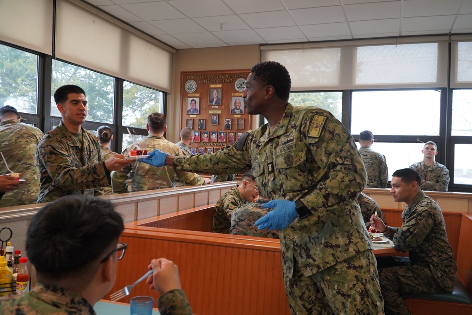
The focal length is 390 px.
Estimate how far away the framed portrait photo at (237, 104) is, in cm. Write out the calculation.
Edges: (237, 96), (237, 114)
True span ~ 33.3 cm
Apparent span = 114 - 96 = 18 px
Depth = focal length * true span / apparent span = 390 * 33.3 / 18 = 721.5 cm
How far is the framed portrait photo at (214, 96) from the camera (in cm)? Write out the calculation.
Edges: (215, 87), (215, 105)
True span ~ 34.4 cm
Apparent span = 105 - 87 = 18 px
Depth = focal length * true span / apparent span = 390 * 34.4 / 18 = 745.3 cm
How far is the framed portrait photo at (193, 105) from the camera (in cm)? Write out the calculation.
Edges: (192, 97), (192, 114)
True span ~ 34.4 cm
Apparent span = 114 - 97 = 17 px
Depth = focal length * true span / apparent span = 390 * 34.4 / 17 = 789.2 cm
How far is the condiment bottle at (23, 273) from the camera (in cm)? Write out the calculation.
Edges: (22, 256), (22, 293)
True span ~ 12.6 cm
Apparent span = 293 - 256 = 37 px
Depth = focal length * true span / apparent span = 390 * 12.6 / 37 = 132.8 cm
